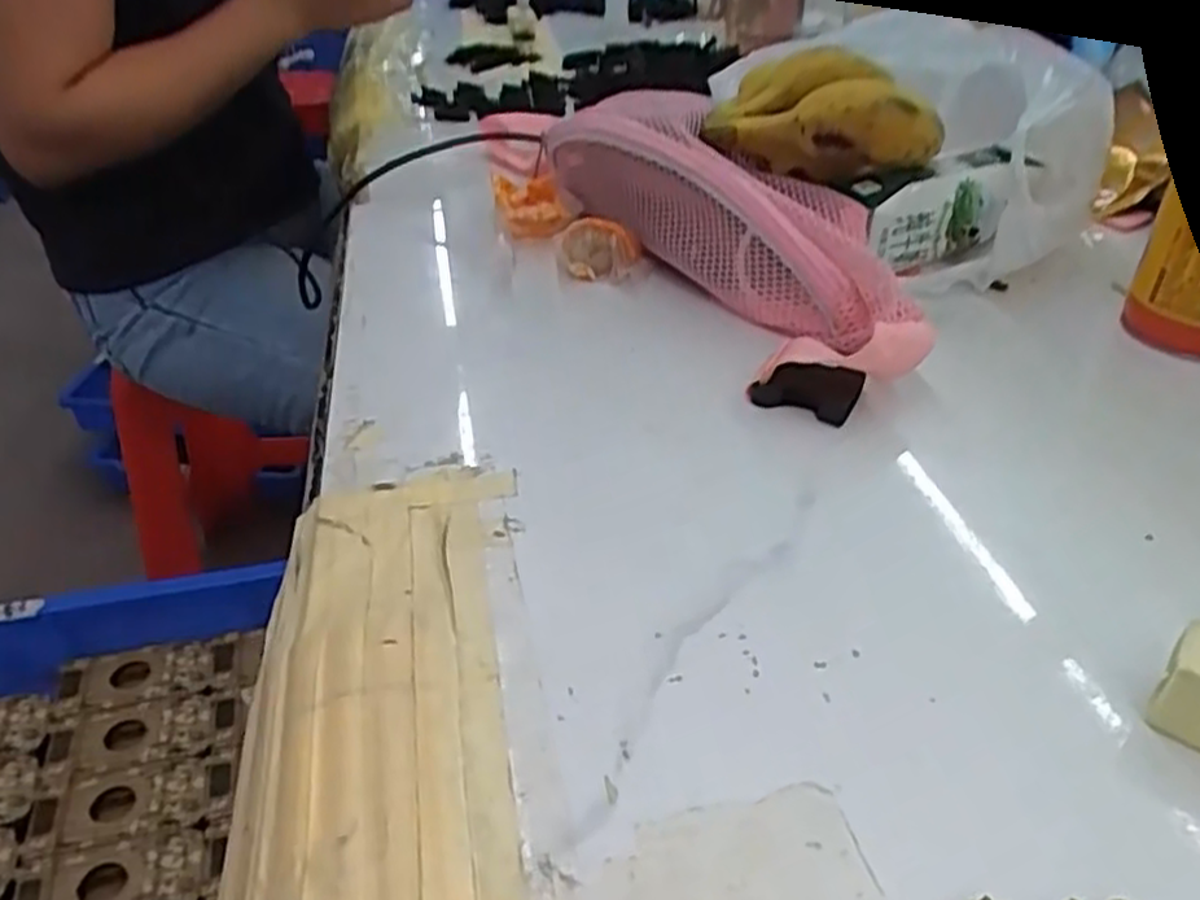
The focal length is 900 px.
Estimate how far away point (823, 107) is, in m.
0.45
